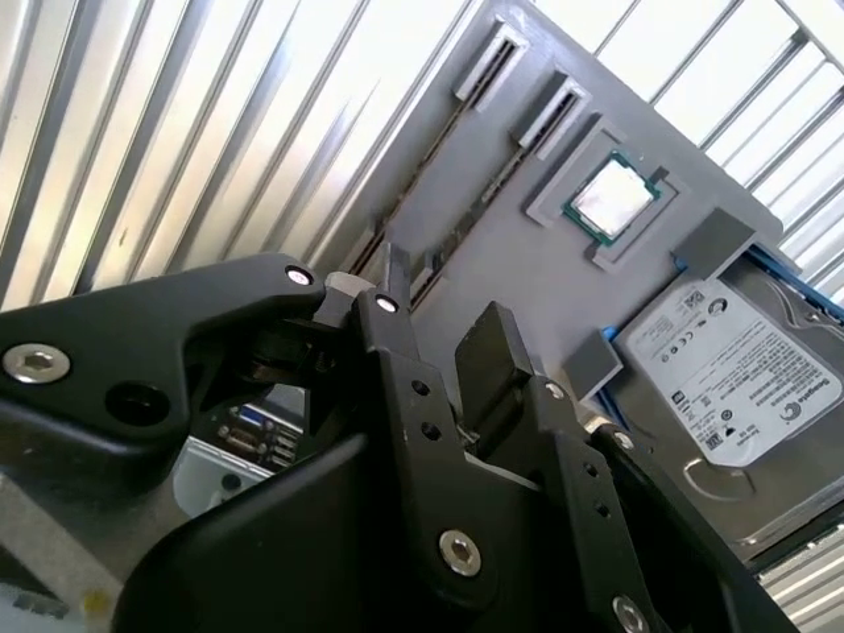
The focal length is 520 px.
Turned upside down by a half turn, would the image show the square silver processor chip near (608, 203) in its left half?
Yes

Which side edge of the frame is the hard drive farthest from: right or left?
Left

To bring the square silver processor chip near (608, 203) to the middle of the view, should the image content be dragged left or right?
Left

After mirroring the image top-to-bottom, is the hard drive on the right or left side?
Right

